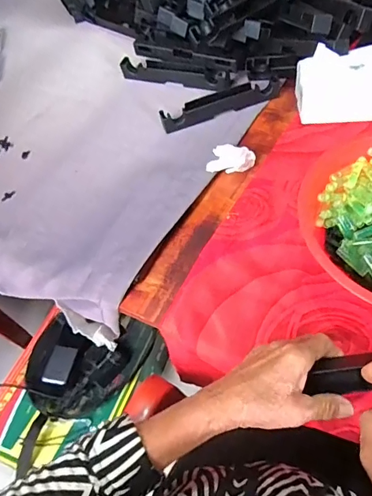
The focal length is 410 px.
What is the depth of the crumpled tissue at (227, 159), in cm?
57.8
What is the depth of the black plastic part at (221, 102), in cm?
65.5
